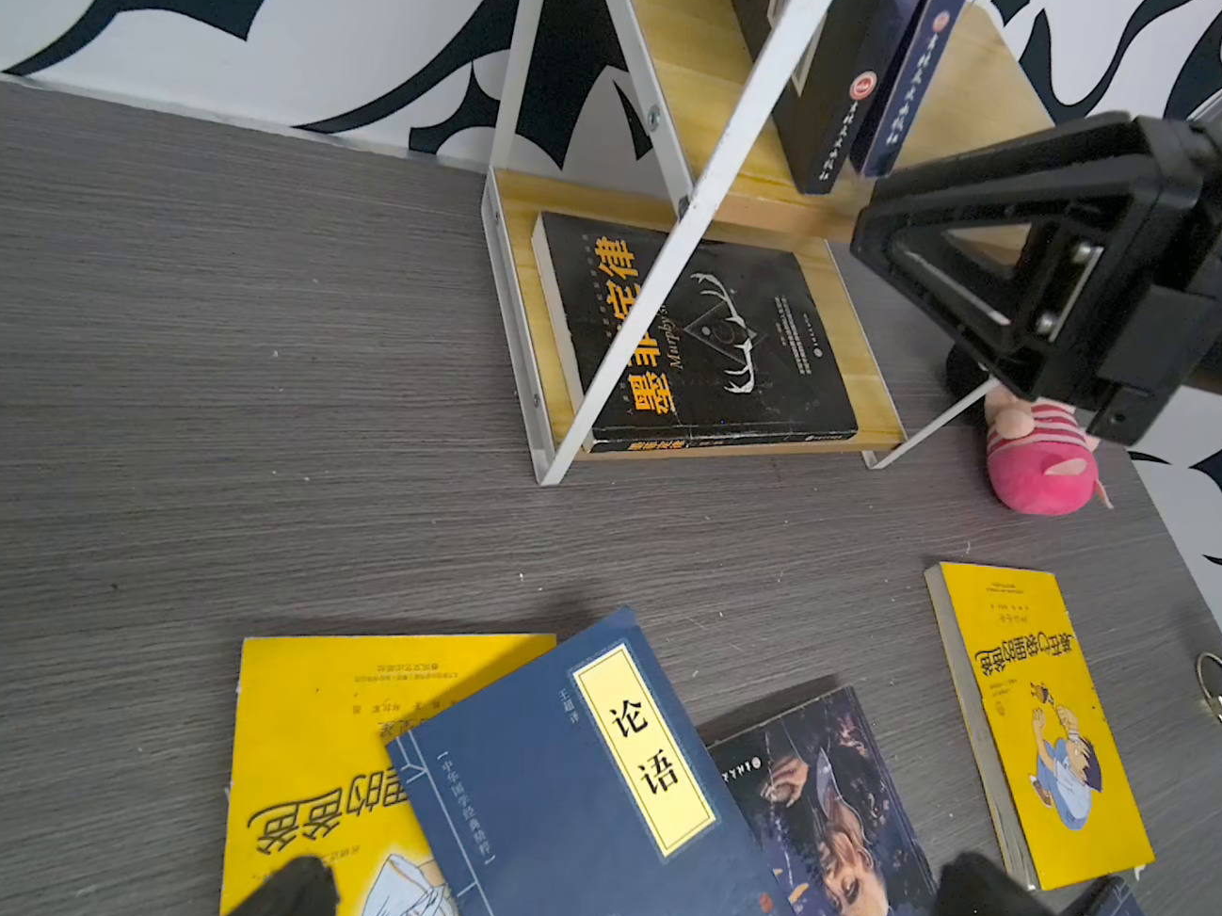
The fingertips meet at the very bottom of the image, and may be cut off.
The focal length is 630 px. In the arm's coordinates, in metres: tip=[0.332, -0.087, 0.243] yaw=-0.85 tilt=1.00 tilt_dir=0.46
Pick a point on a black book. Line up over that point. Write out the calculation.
Black book: pixel (692, 336)
Where the gripper would land: (436, 897)
Error right in the image ≈ 0.115 m
Error up in the image ≈ 0.298 m
Image right, in the arm's axes = (cos(yaw), sin(yaw)) = (cos(-0.85), sin(-0.85)) = (0.660, -0.751)
Image up, in the arm's axes = (-sin(yaw), cos(yaw)) = (0.751, 0.660)
Move = error right × image right + error up × image up = 0.115 × (0.660, -0.751) + 0.298 × (0.751, 0.660) = (0.300, 0.110) m
Target = tip + move = (0.332, -0.087) + (0.300, 0.110) = (0.632, 0.023) m
Length of the move = √(0.300² + 0.110²) = 0.320 m
Already lined up (within 0.02 m)? 0.320 ≥ 0.02, so no
